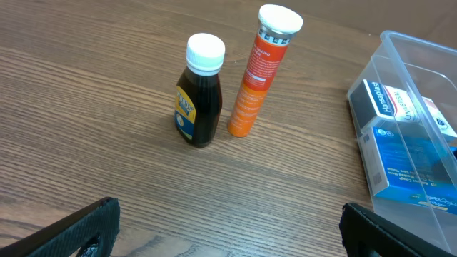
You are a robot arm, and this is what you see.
by how far is the dark bottle above or below the gripper axis in the wrist cam image
Report lengths in cm. No need to be exact. Just the number. Count up as positive.
+1
Q: lateral offset of the container at (411, 175) from the end effector's fingertips. Report lengths in cm. No need to be exact. Just the number. Count right as positive.
+19
Give the fingertip-relative position of the white cap at (205, 52), gripper frame. Report lengths in cm. No need to be exact. Just the number. Count right and up and forward as positive.
-2, +5, +11
remaining TCP advance to the dark bottle in cm? No need to be exact. Just the number.
12
How far forward is the container at (411, 175), measured from the fingertips along where the gripper points in cm? No need to be exact. Just the number.
12
